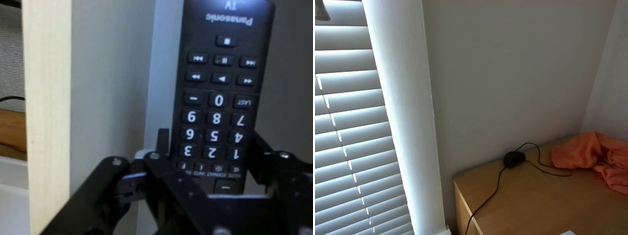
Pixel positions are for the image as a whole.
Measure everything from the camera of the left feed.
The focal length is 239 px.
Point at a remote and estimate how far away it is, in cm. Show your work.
Location: (222, 88)
Edges: (175, 90), (259, 98)
Span in the image = sqrt((259 - 175)^2 + (98 - 90)^2) = 84 px
Actual span ≈ 4.9 cm
Depth = focal length * actual span / span in the image = 239 * 4.9 / 84 = 13.9 cm
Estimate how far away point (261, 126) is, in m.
0.293
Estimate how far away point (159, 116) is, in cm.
31.2
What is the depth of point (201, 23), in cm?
13.2
